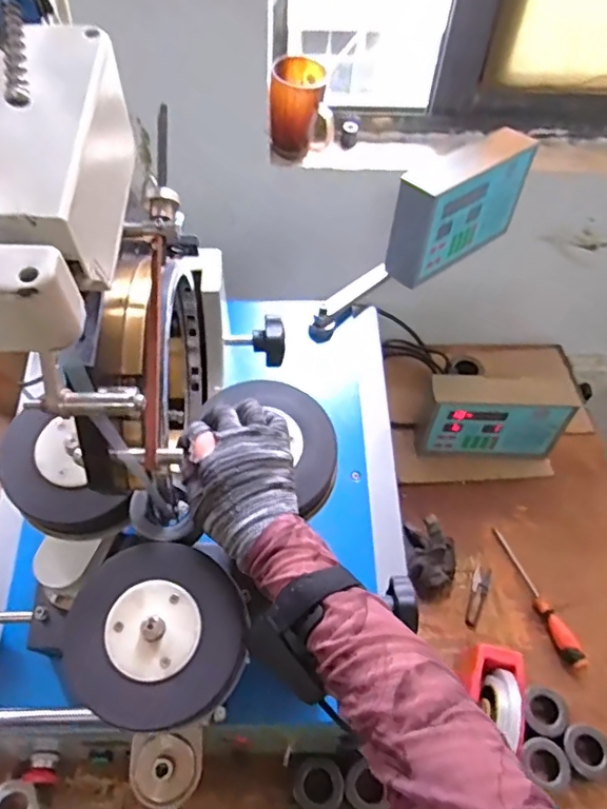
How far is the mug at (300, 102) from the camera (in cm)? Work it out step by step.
Opposite edges: (297, 55), (299, 162)
True size across the line of sight ≈ 15.7 cm
Size in the image = √((299 − 297)² + (162 − 55)²) = 107 px
Focal length ≈ 590 px
Depth = focal length × true size / size in the image = 590 × 15.7 / 107 = 86.6 cm
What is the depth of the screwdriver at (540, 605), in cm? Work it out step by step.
Opposite edges: (493, 528), (582, 668)
True size across the line of sight ≈ 24.9 cm
Size in the image = √((582 − 493)² + (668 − 528)²) = 166 px
Depth = focal length × true size / size in the image = 590 × 24.9 / 166 = 88.5 cm
